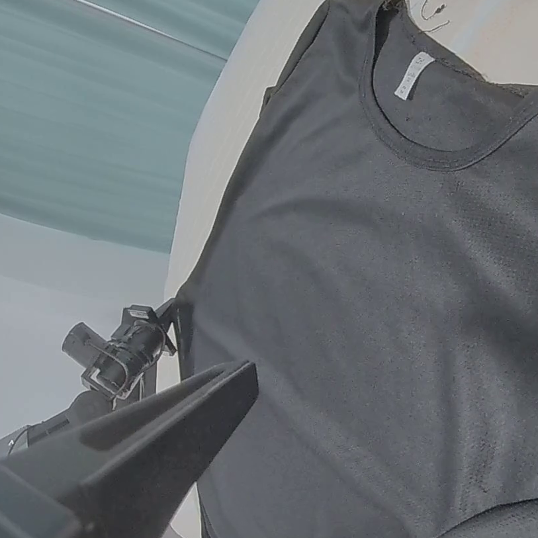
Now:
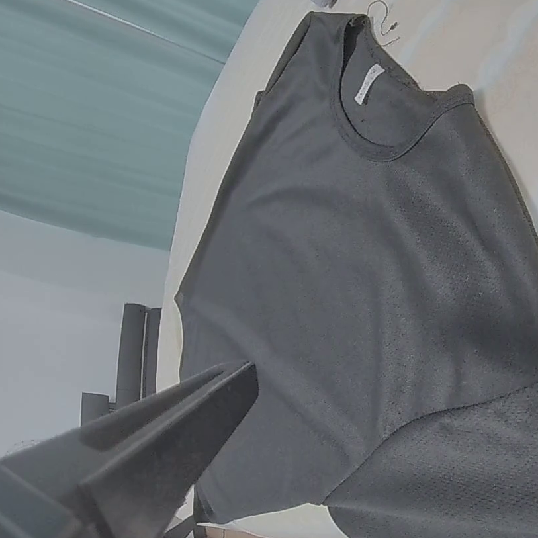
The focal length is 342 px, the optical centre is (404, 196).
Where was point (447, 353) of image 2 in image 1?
out of view
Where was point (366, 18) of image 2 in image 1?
[401, 2]
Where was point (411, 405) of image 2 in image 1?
[504, 484]
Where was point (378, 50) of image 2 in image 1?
[421, 37]
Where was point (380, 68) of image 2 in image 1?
[428, 56]
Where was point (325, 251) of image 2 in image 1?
[363, 279]
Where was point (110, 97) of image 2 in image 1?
[107, 97]
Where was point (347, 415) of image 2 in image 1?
[405, 485]
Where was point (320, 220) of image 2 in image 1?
[354, 239]
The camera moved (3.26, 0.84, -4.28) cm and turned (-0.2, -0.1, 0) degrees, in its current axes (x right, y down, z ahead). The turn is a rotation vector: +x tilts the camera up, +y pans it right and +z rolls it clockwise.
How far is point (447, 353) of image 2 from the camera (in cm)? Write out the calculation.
Match in image 1: out of view, so can't triangulate
Depth ≈ 13.6 cm
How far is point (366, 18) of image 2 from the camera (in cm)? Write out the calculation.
Match in image 1: (401, 2)
Lens distortion: too large to triangulate
Depth ≈ 29.0 cm
